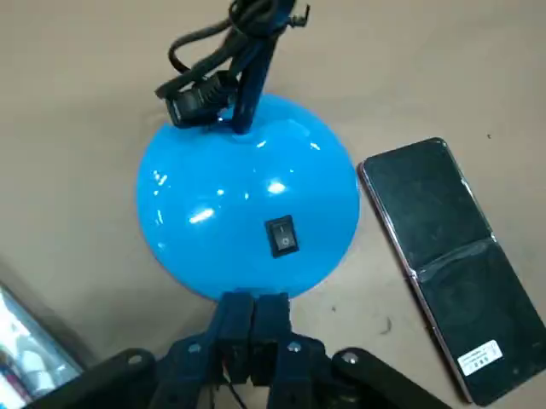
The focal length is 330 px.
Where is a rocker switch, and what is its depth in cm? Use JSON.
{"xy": [281, 236], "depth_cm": 18.0}
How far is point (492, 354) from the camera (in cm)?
20.7
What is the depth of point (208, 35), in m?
0.144
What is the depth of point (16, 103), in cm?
20.2
